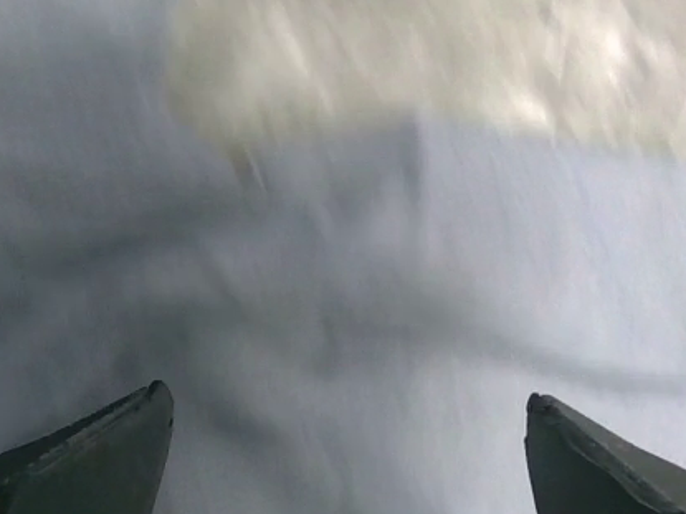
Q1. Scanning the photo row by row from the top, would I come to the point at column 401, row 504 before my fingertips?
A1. No.

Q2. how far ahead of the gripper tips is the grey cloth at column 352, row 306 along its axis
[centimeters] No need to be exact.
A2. 4 cm.

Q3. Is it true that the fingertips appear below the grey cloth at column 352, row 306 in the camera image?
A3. Yes.

